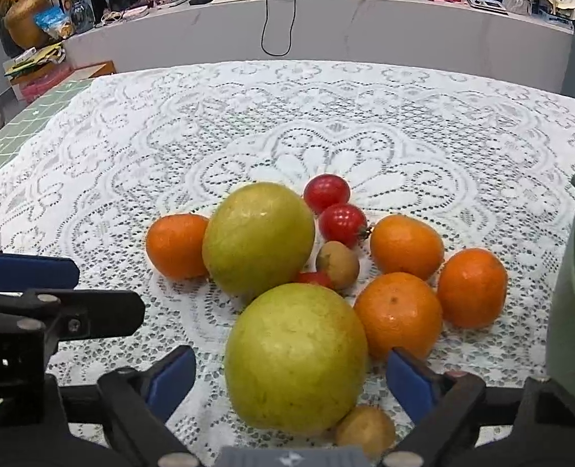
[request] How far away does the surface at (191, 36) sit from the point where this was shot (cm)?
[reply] That's 151.9 cm.
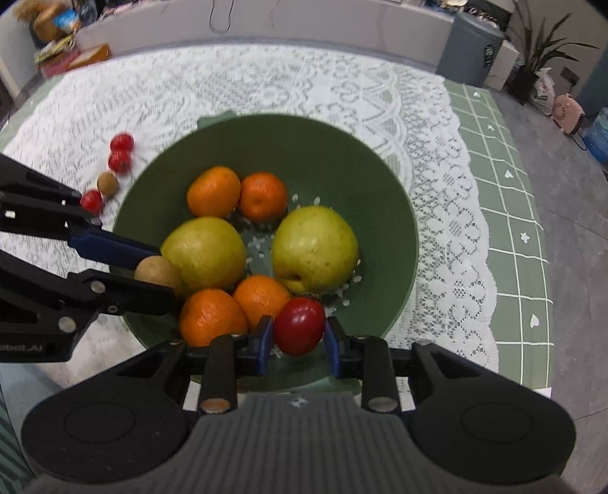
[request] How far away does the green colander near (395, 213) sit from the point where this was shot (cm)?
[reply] That's 18.3 cm.
